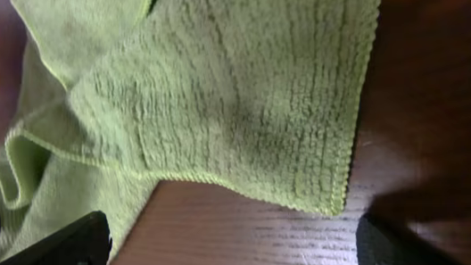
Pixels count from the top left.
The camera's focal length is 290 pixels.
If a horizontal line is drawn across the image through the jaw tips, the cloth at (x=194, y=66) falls above it.
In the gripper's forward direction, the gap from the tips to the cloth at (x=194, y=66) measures 0.039 meters.
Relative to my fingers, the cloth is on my left.
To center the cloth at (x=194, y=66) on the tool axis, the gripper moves 0.014 meters to the left and 0.047 meters up.
